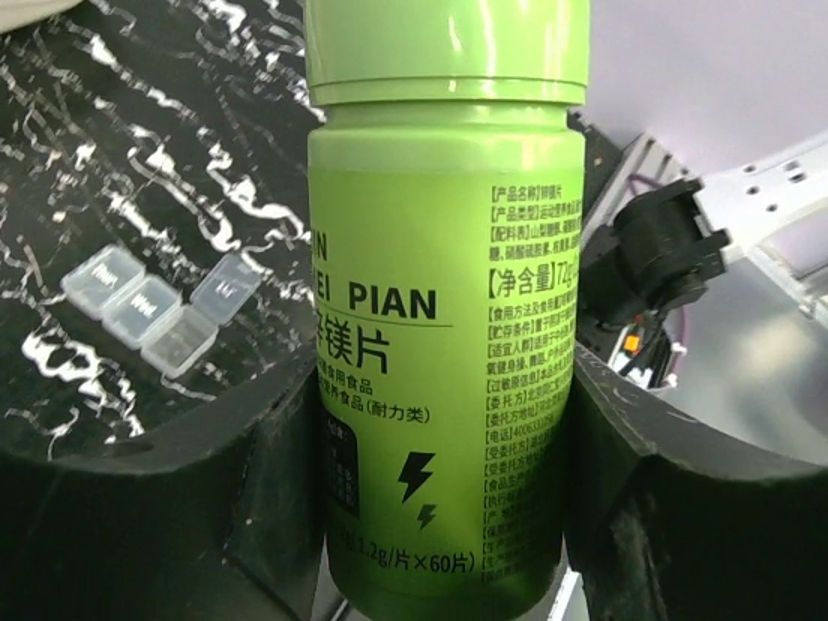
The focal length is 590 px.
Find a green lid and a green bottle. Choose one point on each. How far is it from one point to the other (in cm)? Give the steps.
Green lid: at (422, 29), depth ~ 8.0 cm
Green bottle: at (447, 66), depth ~ 8.1 cm
Gap in the image plane ~ 0.6 cm
Depth gap = 8.1 - 8.0 = 0.1 cm
Distance = sqrt(gap in the image plane**2 + depth gap**2) = sqrt(0.6**2 + 0.1**2) = 0.6 cm
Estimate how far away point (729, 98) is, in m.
0.694
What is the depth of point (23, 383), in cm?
32.1
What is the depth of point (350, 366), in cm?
9.6
